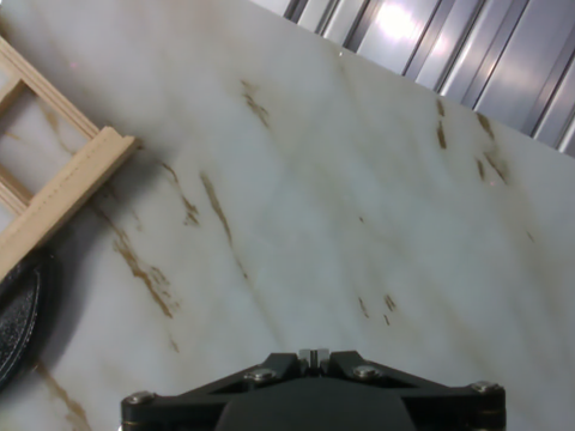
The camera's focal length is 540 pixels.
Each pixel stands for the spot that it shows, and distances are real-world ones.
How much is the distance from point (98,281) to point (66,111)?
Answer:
105 mm
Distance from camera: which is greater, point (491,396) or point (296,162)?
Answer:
point (296,162)
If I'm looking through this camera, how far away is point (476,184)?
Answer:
326 mm
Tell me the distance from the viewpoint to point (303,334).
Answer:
339 mm
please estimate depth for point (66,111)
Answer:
332 mm
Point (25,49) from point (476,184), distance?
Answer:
288 mm
